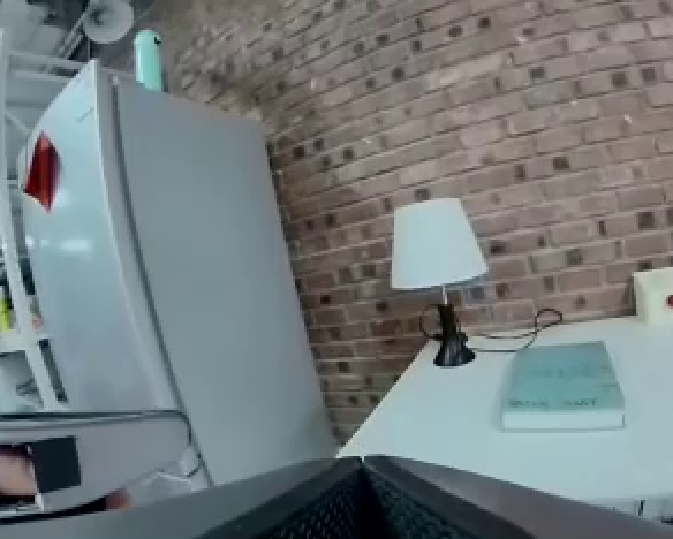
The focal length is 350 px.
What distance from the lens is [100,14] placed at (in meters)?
0.738

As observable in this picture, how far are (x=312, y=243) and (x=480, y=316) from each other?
520 mm

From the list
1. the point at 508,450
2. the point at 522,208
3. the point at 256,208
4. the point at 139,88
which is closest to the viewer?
the point at 508,450

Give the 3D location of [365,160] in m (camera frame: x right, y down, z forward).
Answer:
(0.075, -0.296, 0.916)

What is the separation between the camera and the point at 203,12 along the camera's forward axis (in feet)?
3.644

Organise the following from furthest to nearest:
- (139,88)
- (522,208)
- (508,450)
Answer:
(522,208) > (139,88) > (508,450)

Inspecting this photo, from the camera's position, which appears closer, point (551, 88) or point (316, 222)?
point (551, 88)

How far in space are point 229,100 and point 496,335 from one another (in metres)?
1.099

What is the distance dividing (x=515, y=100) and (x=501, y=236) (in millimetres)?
330

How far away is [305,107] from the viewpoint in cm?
97.5

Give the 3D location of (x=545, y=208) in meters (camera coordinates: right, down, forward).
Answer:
(0.481, -0.147, 0.721)

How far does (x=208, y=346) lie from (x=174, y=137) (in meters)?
0.447

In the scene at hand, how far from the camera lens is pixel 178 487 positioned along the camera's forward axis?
58.0cm

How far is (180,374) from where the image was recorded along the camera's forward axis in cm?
62.3

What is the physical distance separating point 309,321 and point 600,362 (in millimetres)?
806

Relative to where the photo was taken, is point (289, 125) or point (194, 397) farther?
point (289, 125)

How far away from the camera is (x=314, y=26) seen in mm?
922

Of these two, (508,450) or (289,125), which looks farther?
(289,125)

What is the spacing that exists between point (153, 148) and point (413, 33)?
68.9cm

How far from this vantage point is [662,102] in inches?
21.72

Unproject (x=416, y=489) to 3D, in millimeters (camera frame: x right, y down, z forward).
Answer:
(20, 59, 82)

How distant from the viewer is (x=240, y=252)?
0.834 meters

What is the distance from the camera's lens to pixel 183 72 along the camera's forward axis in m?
1.193
